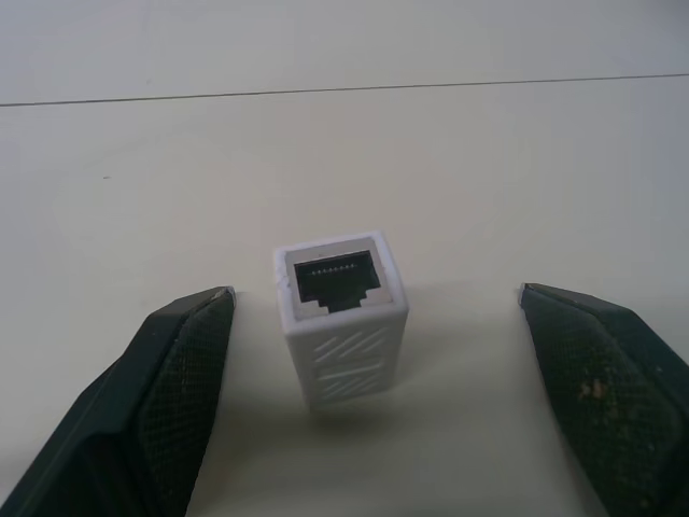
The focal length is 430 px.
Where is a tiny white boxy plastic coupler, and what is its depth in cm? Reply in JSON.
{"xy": [341, 323], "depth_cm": 7.3}
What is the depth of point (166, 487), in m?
0.064
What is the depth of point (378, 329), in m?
0.077
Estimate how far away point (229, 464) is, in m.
0.083
